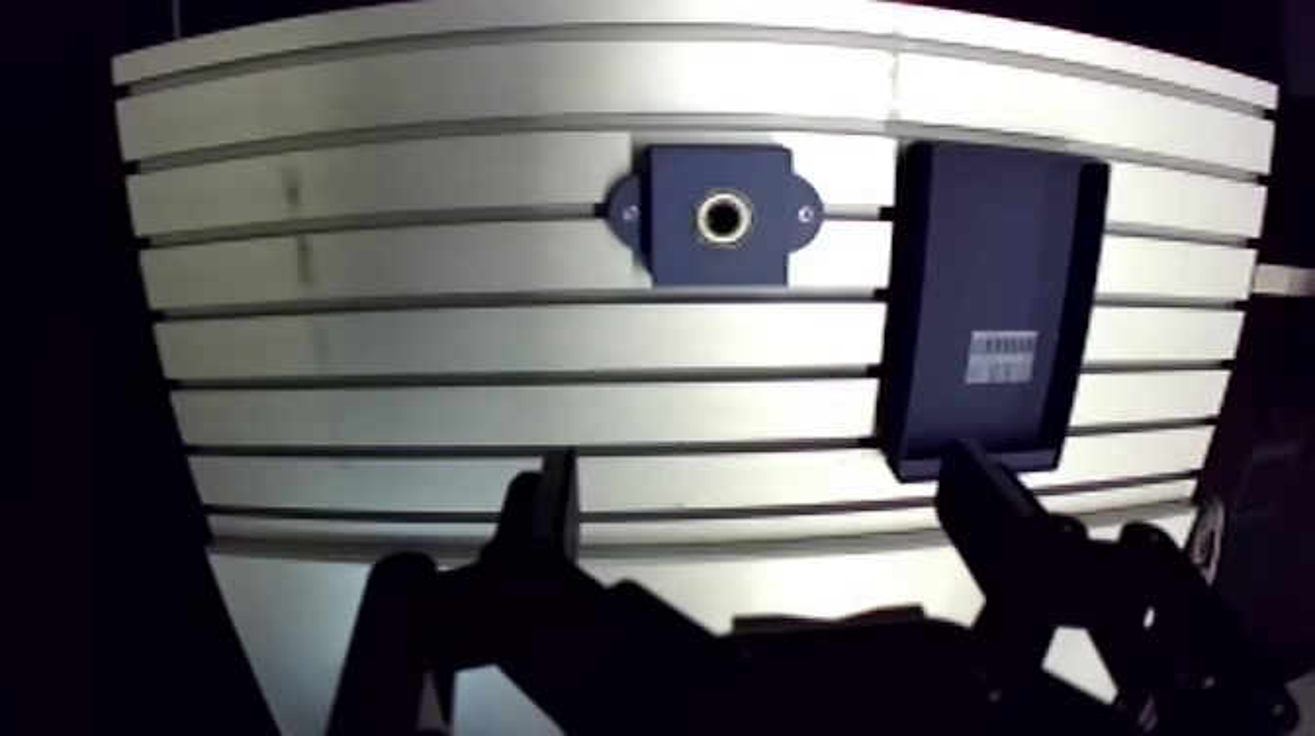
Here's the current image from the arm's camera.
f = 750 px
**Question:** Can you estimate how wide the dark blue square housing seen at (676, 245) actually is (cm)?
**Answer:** I'd put it at 7.6 centimeters.

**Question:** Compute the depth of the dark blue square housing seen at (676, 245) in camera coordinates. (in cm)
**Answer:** About 39.3 centimeters.

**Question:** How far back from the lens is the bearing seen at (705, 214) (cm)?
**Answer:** It's roughly 38.7 centimeters from the lens.

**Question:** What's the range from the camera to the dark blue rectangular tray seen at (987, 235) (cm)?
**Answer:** About 41.1 centimeters.

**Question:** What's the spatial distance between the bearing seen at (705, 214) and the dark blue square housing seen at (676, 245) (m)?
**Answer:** Just about 0.023 meters.

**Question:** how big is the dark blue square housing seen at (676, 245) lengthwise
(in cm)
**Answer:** Probably 12.5 centimeters.

